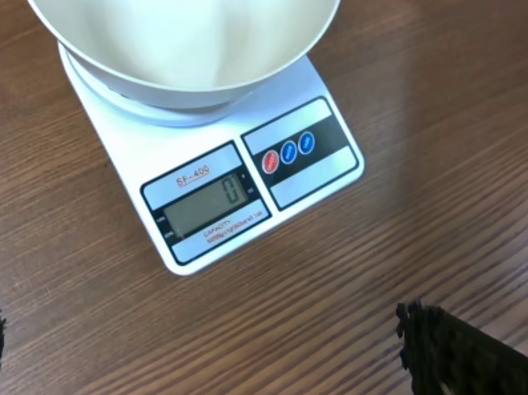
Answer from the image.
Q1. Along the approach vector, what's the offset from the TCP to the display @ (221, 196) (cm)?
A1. About 16.6 cm

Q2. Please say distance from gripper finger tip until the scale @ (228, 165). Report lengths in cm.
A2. About 18.3 cm

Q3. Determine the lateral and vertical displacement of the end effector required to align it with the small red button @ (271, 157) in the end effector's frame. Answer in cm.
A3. Right: 3.9 cm, down: 4.4 cm

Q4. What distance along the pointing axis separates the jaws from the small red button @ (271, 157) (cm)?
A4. About 18.6 cm

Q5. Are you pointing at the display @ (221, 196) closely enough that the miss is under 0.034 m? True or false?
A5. False

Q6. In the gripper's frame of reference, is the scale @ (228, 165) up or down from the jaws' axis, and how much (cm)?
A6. Down: 4.5 cm

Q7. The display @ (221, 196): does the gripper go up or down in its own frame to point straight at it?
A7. Down

